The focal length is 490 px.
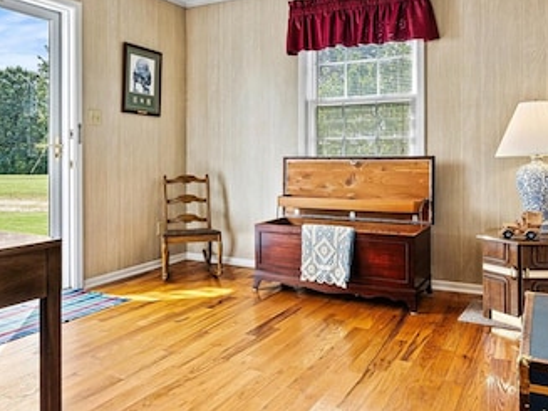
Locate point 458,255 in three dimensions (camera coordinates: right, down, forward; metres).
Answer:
(1.34, 0.35, 3.59)

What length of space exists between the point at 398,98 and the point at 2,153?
287cm

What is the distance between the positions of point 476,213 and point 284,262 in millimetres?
1420

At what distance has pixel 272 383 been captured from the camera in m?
2.24

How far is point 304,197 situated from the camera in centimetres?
398

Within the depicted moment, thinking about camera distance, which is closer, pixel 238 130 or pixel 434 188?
pixel 434 188

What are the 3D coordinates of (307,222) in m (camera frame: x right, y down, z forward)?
(0.27, 0.12, 3.98)

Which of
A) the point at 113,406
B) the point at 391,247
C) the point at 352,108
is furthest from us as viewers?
the point at 352,108

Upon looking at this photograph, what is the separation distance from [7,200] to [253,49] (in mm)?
2279

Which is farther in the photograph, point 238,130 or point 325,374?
point 238,130

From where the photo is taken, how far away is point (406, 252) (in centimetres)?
320

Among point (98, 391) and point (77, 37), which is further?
point (77, 37)

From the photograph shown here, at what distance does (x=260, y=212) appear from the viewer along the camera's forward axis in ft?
14.5

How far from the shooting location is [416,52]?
3.60 m

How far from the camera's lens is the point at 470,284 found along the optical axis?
3571 millimetres

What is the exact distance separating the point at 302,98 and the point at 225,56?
904 mm

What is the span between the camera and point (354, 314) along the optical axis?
10.4ft

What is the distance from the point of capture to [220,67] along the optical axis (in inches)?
176

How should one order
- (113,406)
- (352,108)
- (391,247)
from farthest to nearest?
(352,108) > (391,247) > (113,406)

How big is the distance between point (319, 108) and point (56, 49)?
6.83 feet

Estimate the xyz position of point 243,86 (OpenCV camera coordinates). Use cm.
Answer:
(-27, -109, 437)

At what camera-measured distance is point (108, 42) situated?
153 inches

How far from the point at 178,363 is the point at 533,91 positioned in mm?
2797
